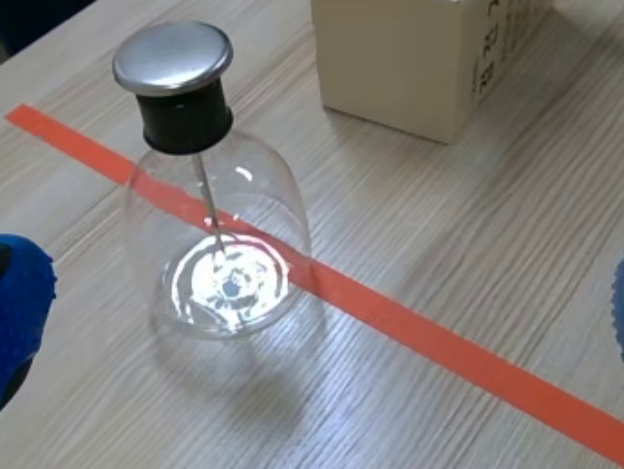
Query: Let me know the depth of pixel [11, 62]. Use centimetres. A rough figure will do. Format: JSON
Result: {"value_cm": 57}
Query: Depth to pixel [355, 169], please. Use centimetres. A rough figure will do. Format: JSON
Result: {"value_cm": 45}
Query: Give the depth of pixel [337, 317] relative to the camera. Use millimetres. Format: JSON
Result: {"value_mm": 378}
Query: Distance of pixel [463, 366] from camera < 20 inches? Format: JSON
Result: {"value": true}
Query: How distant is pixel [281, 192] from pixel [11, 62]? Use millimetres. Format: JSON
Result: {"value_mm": 344}
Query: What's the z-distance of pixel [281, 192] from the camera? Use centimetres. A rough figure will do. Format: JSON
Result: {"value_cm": 35}
